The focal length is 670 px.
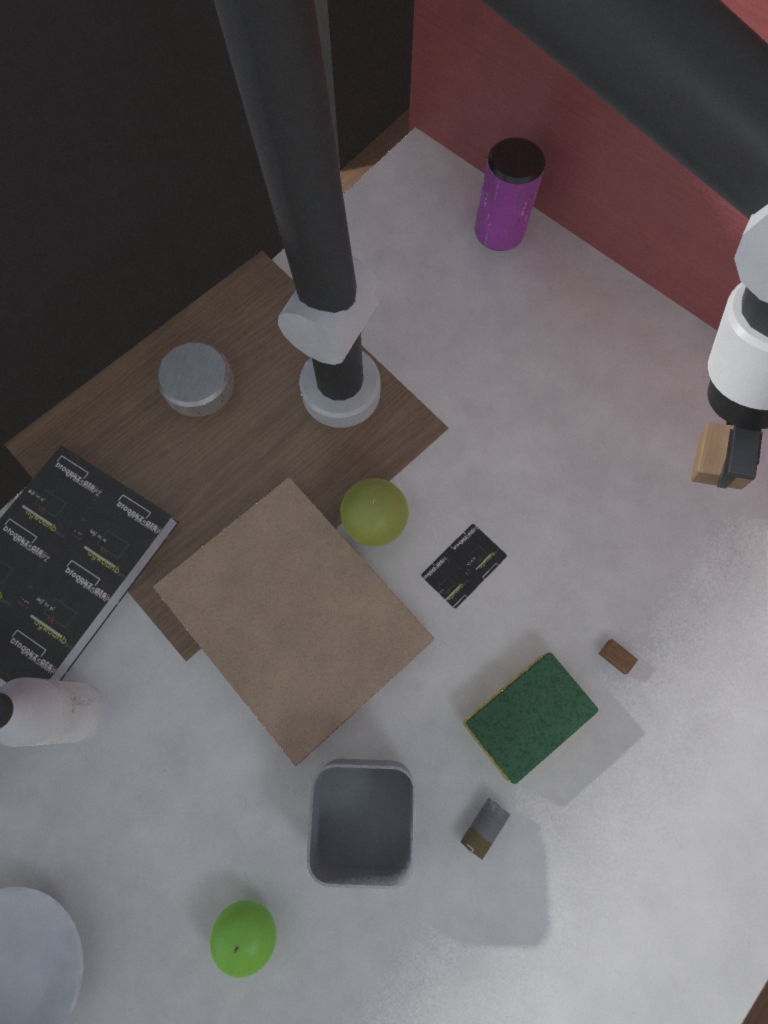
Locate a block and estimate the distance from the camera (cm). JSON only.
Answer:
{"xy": [618, 656], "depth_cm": 70.2}

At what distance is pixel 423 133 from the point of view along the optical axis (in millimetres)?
924

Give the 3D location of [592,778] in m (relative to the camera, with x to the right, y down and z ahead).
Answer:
(0.213, 0.272, 0.680)

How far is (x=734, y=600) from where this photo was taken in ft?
2.409

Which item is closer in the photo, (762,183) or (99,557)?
(762,183)

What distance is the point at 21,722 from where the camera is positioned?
21.91 inches

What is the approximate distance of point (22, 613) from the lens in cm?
69.9

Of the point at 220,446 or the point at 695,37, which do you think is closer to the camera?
the point at 695,37

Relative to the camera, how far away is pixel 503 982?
24.71 inches

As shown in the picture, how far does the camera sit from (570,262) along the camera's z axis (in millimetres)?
863

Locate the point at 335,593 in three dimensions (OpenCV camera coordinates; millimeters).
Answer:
(-52, 87, 710)

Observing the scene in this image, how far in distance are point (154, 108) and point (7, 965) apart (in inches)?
42.72

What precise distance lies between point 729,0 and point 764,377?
0.382 meters

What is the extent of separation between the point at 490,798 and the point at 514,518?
0.298 metres

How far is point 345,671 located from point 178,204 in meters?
0.893

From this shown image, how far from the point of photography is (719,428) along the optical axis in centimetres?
52.4

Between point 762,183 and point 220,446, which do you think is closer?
point 762,183

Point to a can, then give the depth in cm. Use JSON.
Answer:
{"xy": [195, 379], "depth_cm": 77.0}

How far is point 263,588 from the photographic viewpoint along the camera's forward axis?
0.711 meters
